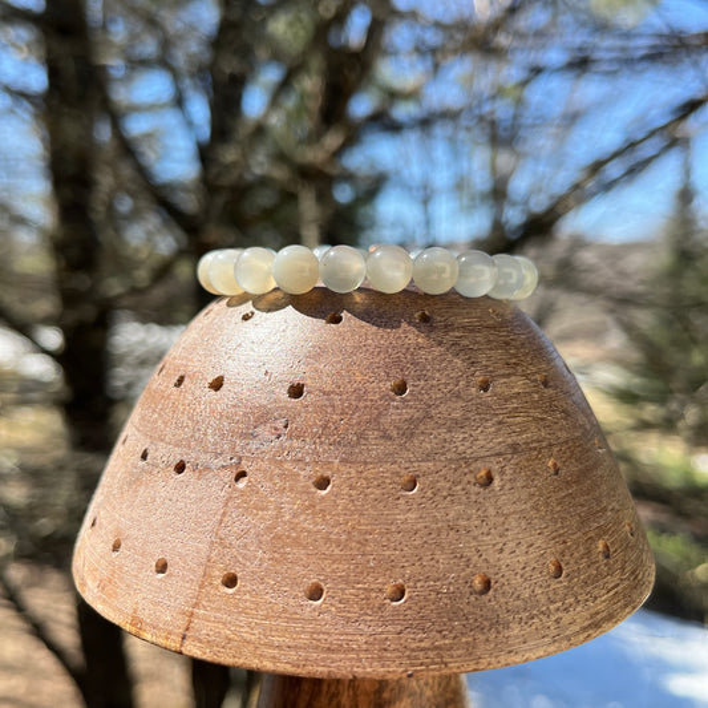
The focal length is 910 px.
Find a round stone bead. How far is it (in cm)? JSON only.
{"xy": [295, 270], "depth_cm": 17.9}
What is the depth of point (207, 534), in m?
0.165
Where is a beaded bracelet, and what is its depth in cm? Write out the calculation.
Location: (361, 267)
Edge pixels: (197, 267), (537, 275)
Apparent size = √((537 − 197)² + (275 − 267)²) = 340 px
Real size ≈ 6.8 cm
Distance from the camera = focal length × real size ÷ apparent size = 910 × 6.8 ÷ 340 = 18.2 cm
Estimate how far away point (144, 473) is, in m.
0.179
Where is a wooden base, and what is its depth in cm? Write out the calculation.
Location: (361, 692)
Edge pixels: (261, 692), (465, 692)
Apparent size = 465 − 261 = 204 px
Real size ≈ 4.3 cm
Distance from the camera = focal length × real size ÷ apparent size = 910 × 4.3 ÷ 204 = 19.2 cm
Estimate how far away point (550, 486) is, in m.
0.172
